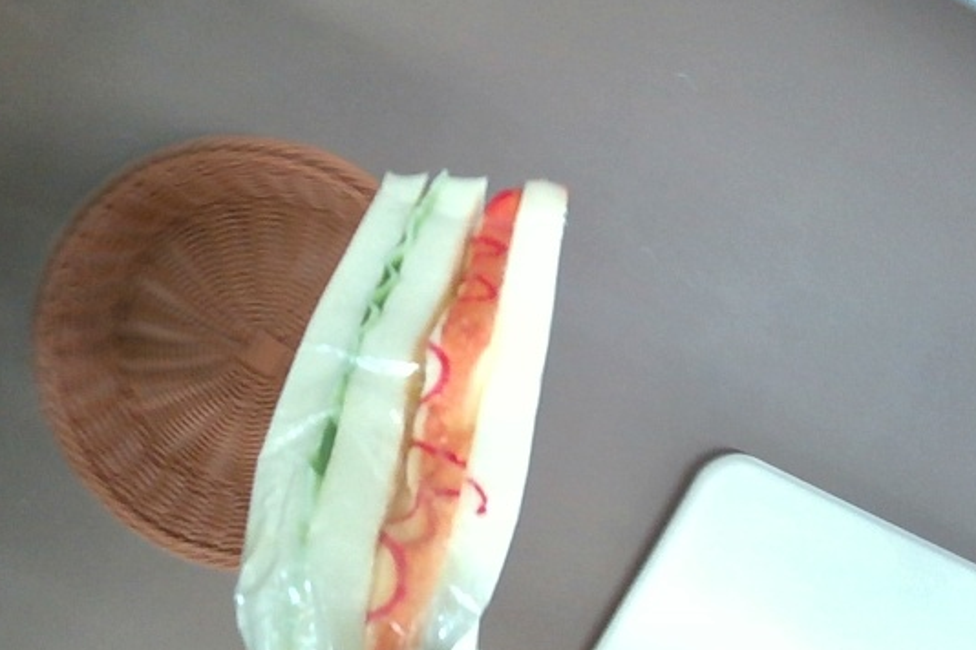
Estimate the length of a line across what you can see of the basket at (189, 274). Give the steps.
True size ≈ 26.5 cm
Opposite edges: (108, 506), (243, 140)
Size in the image = √((243 − 108)² + (506 − 140)²) = 390 px
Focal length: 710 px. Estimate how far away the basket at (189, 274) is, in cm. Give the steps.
Distance = focal length × true size ÷ size in the image = 710 × 26.5 ÷ 390 = 48.2 cm
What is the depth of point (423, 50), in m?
0.48
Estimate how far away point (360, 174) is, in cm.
43.9
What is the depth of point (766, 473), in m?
0.54
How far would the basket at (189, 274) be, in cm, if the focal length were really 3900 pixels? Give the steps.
Distance = focal length × true size ÷ size in the image = 3900 × 26.5 ÷ 390 = 265.0 cm
